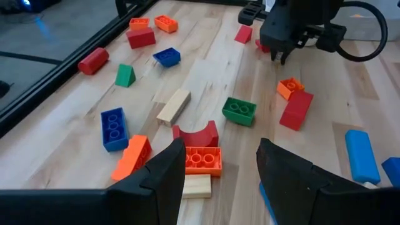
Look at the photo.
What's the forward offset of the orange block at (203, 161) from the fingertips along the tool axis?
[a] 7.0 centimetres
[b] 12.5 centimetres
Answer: b
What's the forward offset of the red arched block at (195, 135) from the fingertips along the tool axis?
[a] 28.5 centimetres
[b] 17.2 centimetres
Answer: b
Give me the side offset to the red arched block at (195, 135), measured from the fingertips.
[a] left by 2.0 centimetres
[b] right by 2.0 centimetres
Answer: a
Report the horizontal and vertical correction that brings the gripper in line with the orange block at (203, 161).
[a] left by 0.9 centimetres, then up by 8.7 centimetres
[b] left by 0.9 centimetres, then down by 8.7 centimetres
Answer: b
